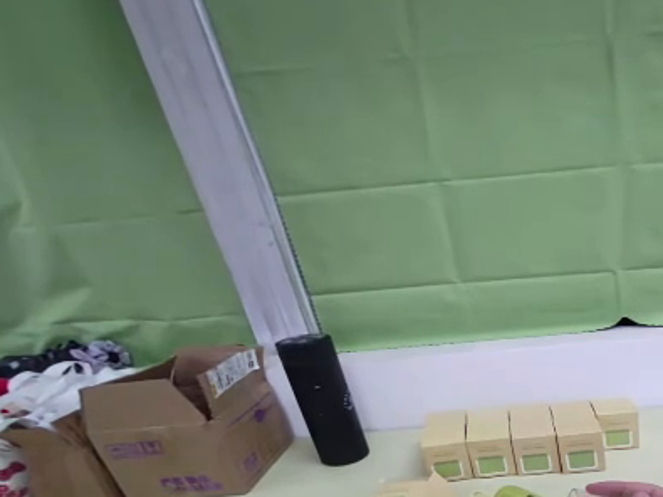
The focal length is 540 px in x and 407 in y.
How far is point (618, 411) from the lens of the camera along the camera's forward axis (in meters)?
0.542

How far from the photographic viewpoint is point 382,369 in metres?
0.761

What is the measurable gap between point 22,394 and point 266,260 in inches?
14.38

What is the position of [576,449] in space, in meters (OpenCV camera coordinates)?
(0.257, 0.286, 0.508)

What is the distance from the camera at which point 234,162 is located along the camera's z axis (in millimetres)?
823

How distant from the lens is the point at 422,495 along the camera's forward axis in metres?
0.470

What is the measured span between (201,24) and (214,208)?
265 millimetres

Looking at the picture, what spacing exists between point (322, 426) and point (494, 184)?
0.491m

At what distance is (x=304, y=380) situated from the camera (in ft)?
2.196

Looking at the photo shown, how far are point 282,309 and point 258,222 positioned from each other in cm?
16.1

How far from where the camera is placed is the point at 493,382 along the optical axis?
719 millimetres

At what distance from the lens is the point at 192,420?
0.638m

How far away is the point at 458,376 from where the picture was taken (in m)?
0.734

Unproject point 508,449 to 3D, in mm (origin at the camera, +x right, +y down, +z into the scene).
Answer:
(182, 288, 531)

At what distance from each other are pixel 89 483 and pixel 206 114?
60.8 cm

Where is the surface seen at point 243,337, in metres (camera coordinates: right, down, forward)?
(-0.136, 0.183, 0.901)

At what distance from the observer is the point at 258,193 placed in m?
0.834
